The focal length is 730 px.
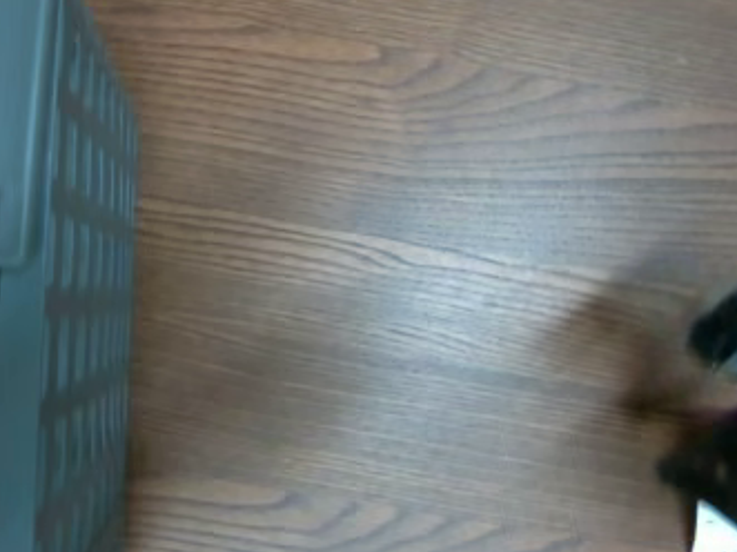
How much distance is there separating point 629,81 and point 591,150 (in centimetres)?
5.4

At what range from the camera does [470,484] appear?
18.07 inches

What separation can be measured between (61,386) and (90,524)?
0.099m

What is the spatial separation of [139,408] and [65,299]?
0.203 m

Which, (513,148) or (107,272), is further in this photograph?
(513,148)

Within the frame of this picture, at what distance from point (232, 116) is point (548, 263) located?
8.74 inches

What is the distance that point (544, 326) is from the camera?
464 millimetres

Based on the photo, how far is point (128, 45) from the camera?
1.471ft

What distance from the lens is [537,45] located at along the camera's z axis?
0.467 meters

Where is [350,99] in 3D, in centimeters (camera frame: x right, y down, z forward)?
(-1.1, -11.4, 45.8)

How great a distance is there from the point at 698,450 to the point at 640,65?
245mm

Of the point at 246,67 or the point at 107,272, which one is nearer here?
the point at 107,272

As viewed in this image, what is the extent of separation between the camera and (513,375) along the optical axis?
462mm

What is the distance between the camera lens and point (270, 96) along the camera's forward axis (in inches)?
17.88

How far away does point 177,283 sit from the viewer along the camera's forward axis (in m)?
0.449

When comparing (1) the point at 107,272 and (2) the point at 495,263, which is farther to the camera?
(2) the point at 495,263

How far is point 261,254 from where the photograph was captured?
0.452 m

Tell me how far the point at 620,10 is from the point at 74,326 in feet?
1.294

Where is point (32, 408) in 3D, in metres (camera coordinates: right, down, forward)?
(-0.084, 0.033, 0.180)

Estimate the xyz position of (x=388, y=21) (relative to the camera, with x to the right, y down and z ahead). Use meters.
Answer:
(0.013, -0.166, 0.460)

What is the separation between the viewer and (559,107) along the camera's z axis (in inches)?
18.39
